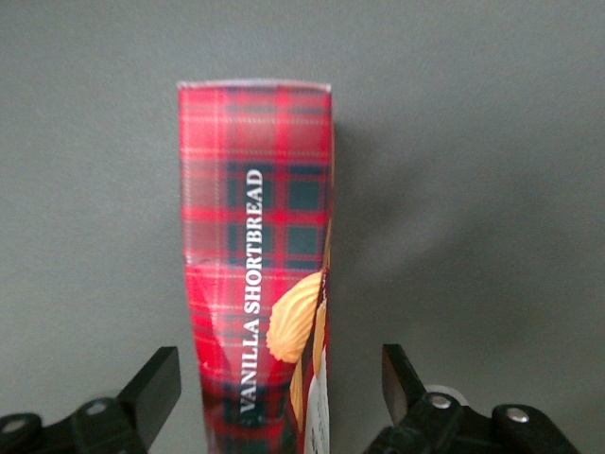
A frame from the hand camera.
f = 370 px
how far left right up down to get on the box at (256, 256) left by 0.001 m, up by 0.057 m
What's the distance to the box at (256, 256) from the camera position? 0.095 m
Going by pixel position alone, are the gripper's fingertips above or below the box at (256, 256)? below
